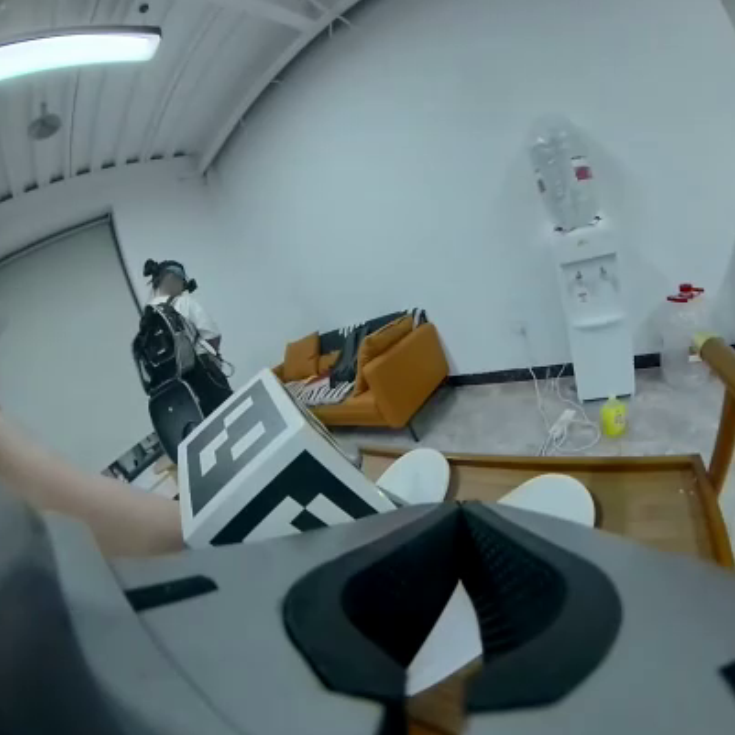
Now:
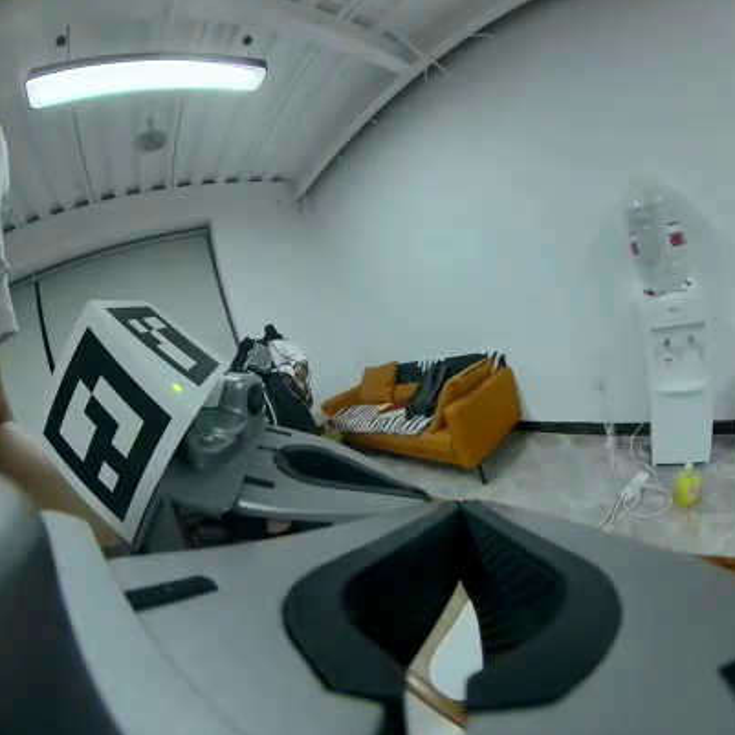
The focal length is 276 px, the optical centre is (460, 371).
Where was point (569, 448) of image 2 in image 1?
[497, 396]
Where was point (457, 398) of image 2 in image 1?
[375, 356]
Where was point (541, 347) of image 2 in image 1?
[459, 298]
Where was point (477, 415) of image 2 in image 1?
[399, 371]
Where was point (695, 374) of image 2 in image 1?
[611, 308]
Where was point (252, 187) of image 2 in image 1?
[153, 166]
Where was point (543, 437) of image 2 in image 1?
[472, 389]
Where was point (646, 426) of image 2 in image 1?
[569, 366]
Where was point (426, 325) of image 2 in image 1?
[343, 289]
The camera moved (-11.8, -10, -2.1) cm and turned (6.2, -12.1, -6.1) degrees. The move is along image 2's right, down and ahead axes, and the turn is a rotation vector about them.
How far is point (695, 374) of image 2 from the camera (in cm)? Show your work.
Same point in image 1: (611, 308)
Lens distortion: too large to triangulate
Depth by eye ≈ 100.4 cm
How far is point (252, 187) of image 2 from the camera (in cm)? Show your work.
Same point in image 1: (153, 166)
Lens distortion: too large to triangulate
Depth by eye ≈ 216.2 cm
